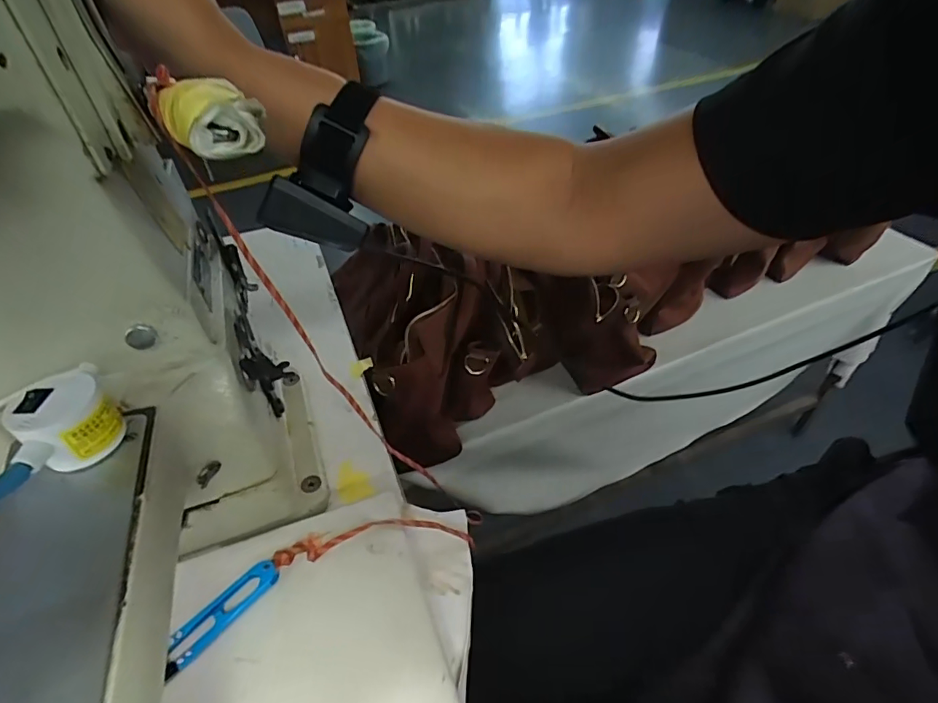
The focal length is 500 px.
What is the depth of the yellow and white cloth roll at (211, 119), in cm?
23.2
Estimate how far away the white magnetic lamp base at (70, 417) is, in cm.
23.3
